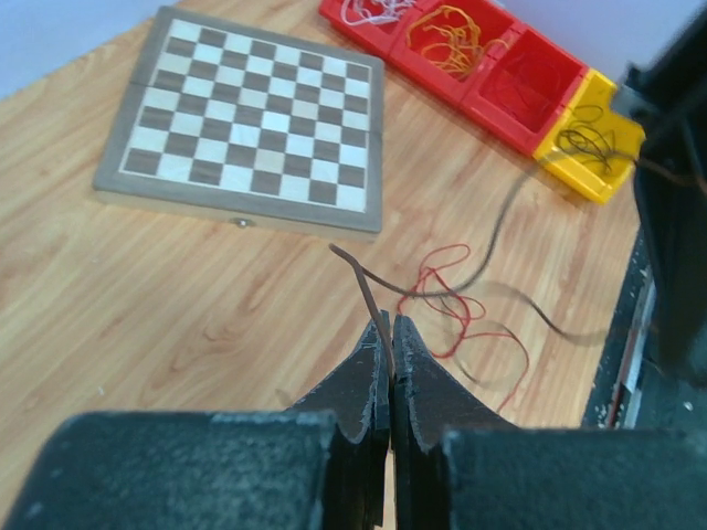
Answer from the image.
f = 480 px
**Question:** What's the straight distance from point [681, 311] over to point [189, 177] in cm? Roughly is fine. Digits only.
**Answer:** 47

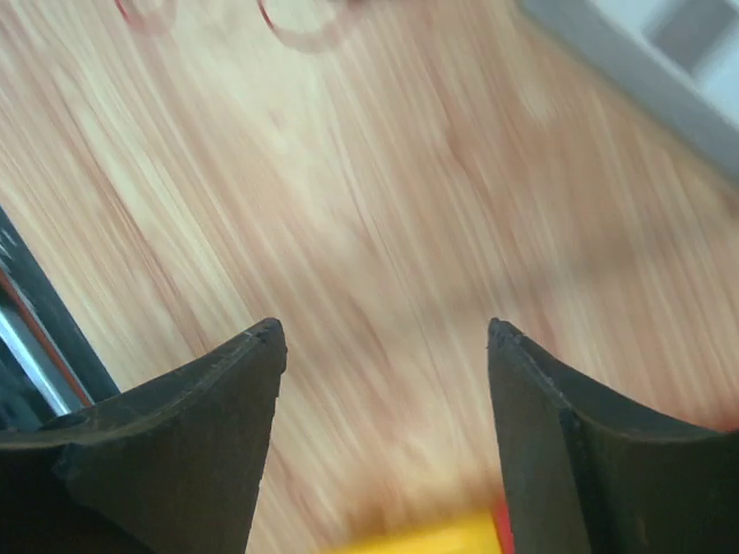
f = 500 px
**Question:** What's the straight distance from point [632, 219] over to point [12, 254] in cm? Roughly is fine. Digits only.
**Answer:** 36

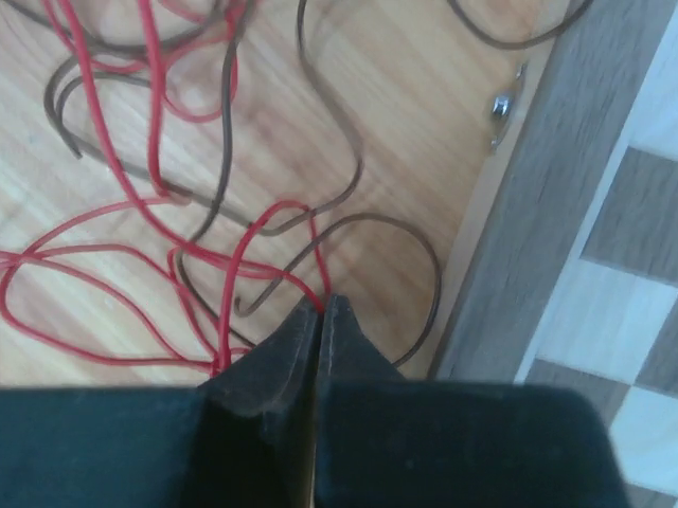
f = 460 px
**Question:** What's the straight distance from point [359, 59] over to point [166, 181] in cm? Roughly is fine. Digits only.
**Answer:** 7

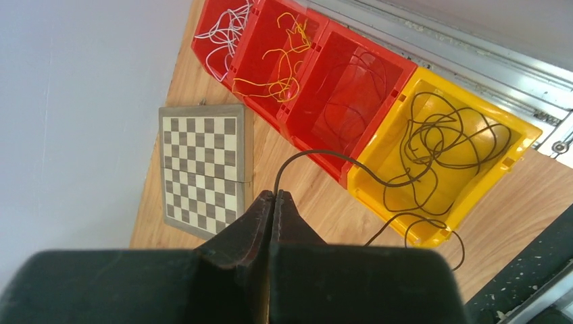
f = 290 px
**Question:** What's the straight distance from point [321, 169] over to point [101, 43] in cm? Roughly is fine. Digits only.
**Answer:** 48

